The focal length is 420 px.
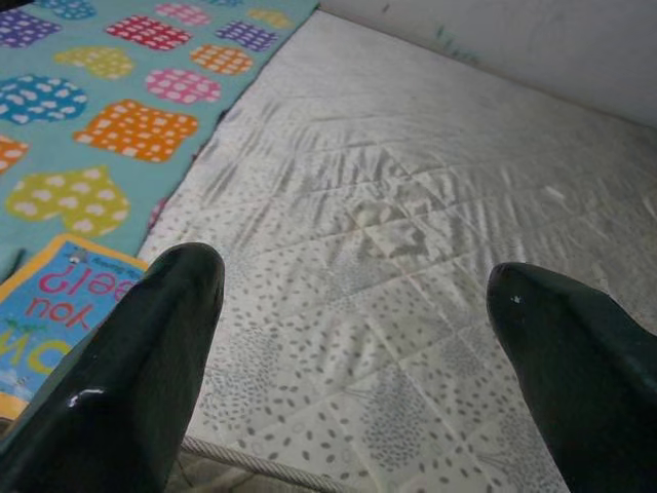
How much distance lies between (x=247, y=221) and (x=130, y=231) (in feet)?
0.47

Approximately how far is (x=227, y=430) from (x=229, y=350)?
0.262 ft

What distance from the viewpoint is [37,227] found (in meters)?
0.46

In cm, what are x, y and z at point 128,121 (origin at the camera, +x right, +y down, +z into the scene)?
(-31.0, -19.8, 63.8)

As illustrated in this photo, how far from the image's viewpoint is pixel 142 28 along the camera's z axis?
0.86m

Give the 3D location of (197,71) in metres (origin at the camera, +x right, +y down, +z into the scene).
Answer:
(-0.257, -0.347, 0.804)

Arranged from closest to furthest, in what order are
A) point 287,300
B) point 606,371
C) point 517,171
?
point 606,371 → point 287,300 → point 517,171

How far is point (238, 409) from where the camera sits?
387 millimetres

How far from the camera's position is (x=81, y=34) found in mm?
782

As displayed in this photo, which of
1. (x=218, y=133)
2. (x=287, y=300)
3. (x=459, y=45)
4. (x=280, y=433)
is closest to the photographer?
(x=280, y=433)

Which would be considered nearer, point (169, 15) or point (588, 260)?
point (588, 260)

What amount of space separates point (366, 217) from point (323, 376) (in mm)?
278

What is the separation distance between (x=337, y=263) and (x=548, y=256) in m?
0.39

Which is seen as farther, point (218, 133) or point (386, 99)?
point (386, 99)

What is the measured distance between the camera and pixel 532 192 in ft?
2.76

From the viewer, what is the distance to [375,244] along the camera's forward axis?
59.7 cm

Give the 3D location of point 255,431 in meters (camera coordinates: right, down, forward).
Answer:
(-0.068, 0.164, 0.378)

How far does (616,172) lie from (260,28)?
3.169ft

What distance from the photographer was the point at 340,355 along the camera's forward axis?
455mm

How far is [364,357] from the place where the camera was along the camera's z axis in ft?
1.51

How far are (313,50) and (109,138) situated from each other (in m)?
0.63

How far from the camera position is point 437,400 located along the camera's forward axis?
448 millimetres

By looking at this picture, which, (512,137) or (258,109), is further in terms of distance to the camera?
(512,137)
